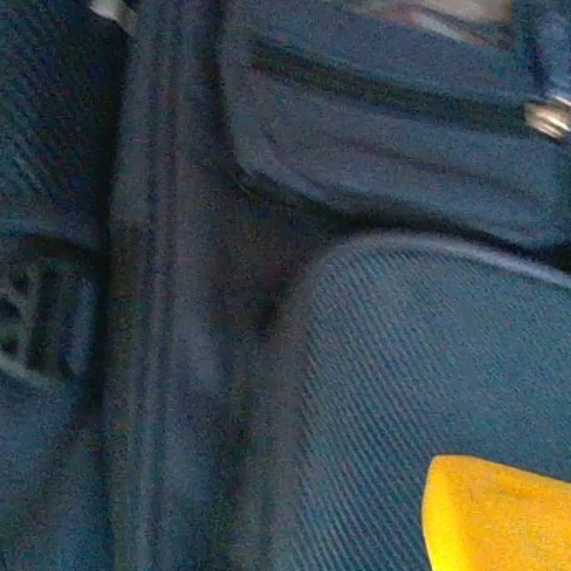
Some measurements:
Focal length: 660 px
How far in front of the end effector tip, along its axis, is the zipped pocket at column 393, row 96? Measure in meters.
0.111 m along the approach axis.
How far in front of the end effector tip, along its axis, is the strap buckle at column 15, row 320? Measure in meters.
0.054 m along the approach axis.
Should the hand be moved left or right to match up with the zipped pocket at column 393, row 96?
right
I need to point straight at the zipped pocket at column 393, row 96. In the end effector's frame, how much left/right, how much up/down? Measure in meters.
It's 0.054 m to the right and 0.030 m up in the gripper's frame.
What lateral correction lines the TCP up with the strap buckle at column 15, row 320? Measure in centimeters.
Estimate: 4.1 cm to the left.
